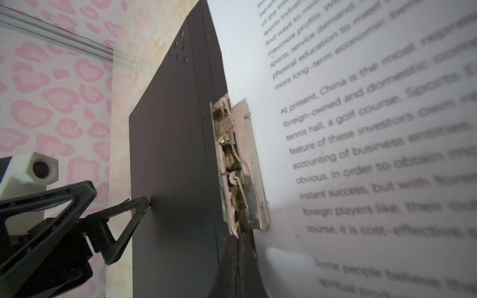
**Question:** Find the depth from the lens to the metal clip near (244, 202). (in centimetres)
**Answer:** Approximately 9.8 centimetres

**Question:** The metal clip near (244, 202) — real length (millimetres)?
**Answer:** Approximately 81 millimetres

